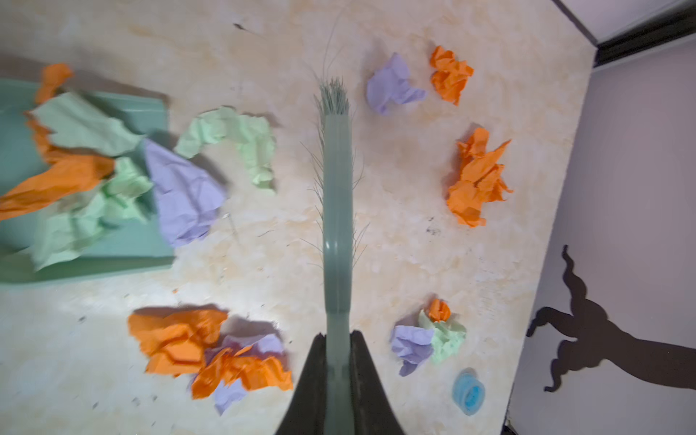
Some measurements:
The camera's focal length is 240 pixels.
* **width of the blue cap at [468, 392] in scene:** 5 cm
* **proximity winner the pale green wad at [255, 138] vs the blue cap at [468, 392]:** The pale green wad
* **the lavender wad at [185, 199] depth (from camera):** 23 cm
